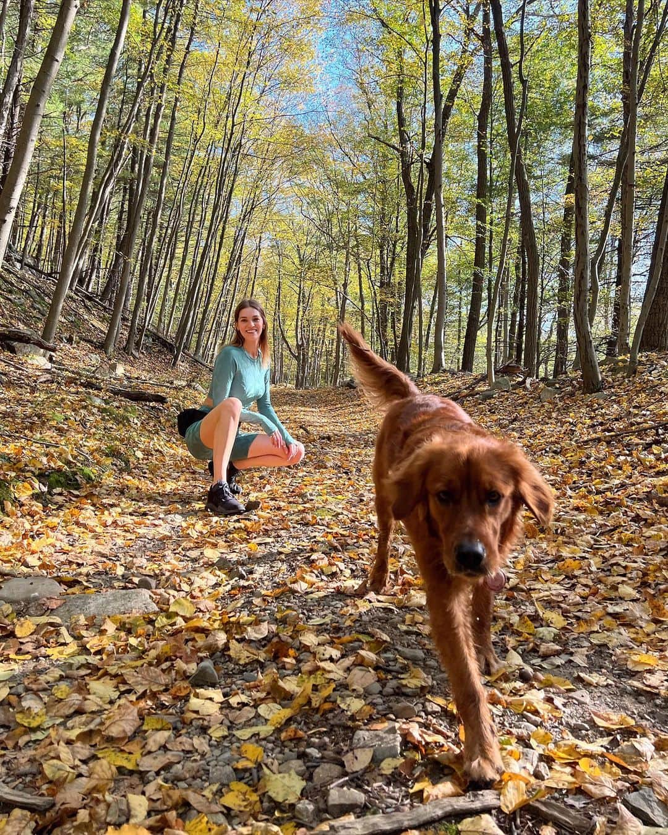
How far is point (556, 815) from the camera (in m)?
1.712
